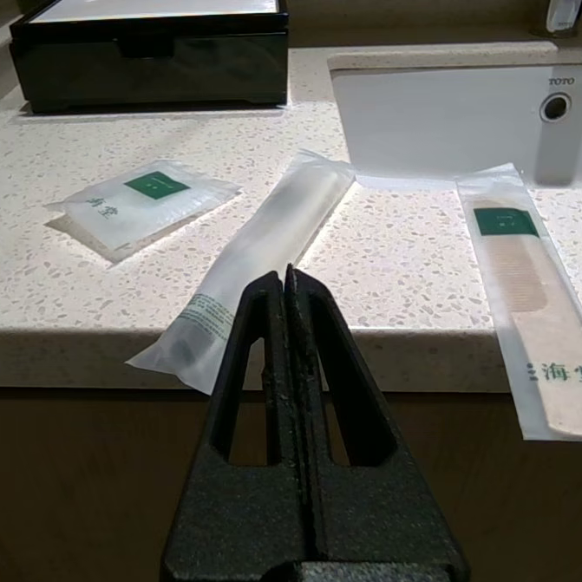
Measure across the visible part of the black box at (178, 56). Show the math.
True size: about 21.3 cm
Opposite edges: (12, 56), (287, 56)
Size in pixels = 287 - 12 = 275 px
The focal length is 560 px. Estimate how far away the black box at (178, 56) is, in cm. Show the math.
Distance = focal length * true size / size in pixels = 560 * 21.3 / 275 = 43.4 cm
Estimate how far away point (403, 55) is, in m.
0.575
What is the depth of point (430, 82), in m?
0.581
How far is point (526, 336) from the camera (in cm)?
23.2
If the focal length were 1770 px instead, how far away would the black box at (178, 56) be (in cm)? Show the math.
Distance = focal length * true size / size in pixels = 1770 * 21.3 / 275 = 137.1 cm
